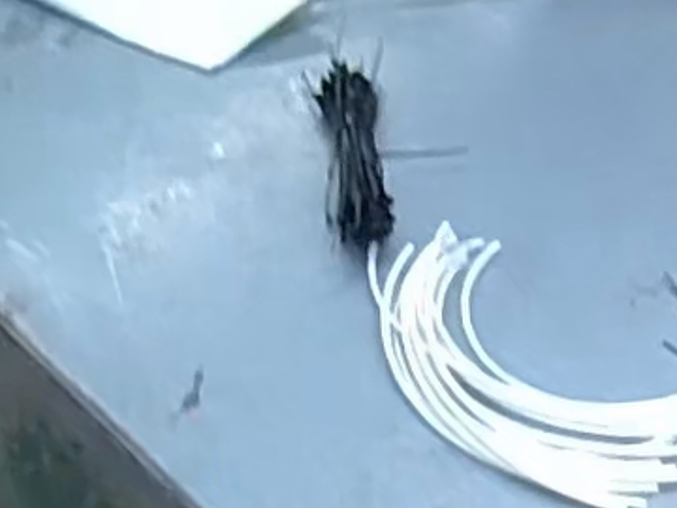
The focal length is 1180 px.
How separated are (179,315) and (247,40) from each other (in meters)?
0.30

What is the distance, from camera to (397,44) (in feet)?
3.03

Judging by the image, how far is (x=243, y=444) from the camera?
609mm

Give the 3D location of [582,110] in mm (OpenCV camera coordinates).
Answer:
(173, -102, 827)

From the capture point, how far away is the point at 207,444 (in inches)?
24.09

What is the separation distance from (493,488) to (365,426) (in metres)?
0.08

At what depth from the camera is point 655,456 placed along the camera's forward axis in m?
0.58

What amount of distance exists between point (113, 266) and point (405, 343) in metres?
0.20

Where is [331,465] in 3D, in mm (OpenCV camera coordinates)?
(-3, 107, 596)

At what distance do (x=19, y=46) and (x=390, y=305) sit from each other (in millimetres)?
408

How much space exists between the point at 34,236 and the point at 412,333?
0.26m

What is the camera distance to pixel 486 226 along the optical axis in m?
0.73

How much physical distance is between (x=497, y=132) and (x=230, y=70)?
20.3cm

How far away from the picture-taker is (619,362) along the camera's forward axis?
63.6cm

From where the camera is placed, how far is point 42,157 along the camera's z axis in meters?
0.80

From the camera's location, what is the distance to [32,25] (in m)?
0.93

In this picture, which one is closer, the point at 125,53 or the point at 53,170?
the point at 53,170

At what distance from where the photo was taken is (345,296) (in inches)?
27.02

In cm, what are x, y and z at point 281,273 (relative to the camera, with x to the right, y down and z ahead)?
(-3.4, 1.2, 70.8)

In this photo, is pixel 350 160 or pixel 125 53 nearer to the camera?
pixel 350 160
